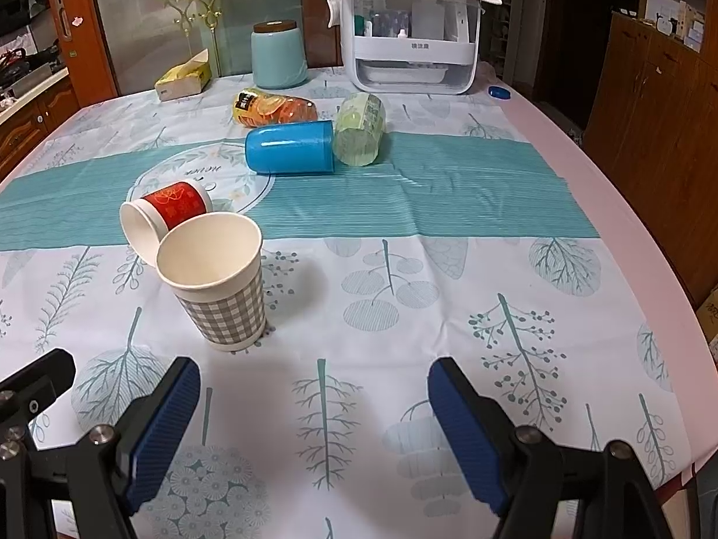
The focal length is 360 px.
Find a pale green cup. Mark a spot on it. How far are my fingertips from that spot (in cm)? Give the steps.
Where the fingertips would meet: pixel (316, 363), depth ≈ 12.9 cm
Pale green cup: pixel (360, 130), depth ≈ 39.6 cm
Ahead = object depth − fingertip depth = 39.6 − 12.9 = 26.7 cm
Right of the fingertips ≈ 5.4 cm
Down from the fingertips ≈ -19.4 cm
Distance = √(ahead² + right² + down²) = √(26.7² + 5.4² + (-19.4)²) = 33.4 cm
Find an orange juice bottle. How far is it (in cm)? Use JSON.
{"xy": [274, 109], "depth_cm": 45.7}
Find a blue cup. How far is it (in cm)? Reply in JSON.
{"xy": [291, 147], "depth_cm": 38.9}
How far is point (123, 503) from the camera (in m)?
0.057
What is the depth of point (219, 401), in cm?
23.8
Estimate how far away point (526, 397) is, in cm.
22.0
